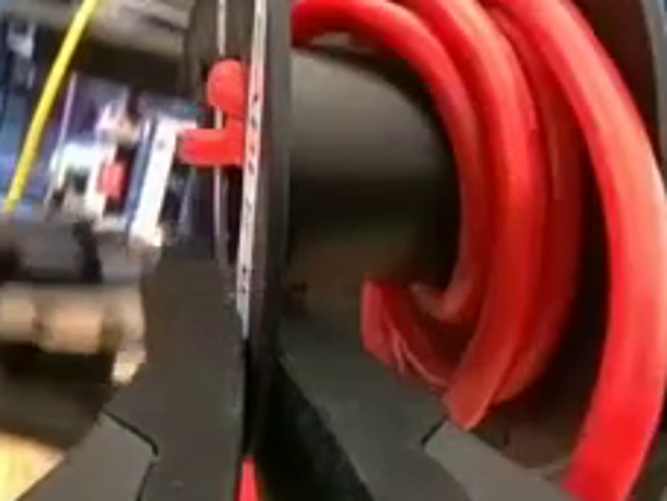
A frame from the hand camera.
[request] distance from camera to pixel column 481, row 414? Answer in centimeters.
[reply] 12.6cm
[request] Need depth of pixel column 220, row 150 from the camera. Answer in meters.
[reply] 0.122m
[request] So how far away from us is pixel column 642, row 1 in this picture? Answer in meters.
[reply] 0.116m
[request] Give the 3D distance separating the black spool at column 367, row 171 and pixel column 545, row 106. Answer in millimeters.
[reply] 23mm
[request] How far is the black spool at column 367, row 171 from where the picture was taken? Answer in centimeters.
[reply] 12.3cm
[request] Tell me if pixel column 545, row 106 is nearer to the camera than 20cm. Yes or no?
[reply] yes
